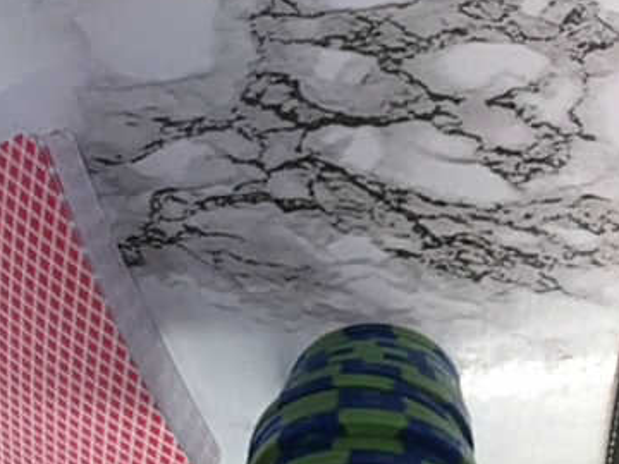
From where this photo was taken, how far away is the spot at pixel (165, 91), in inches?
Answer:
Around 4.4 inches
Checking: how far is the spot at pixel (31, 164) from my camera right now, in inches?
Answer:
Around 4.1 inches
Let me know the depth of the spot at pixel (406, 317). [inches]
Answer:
Around 4.7 inches
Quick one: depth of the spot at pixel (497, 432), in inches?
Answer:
Around 5.0 inches
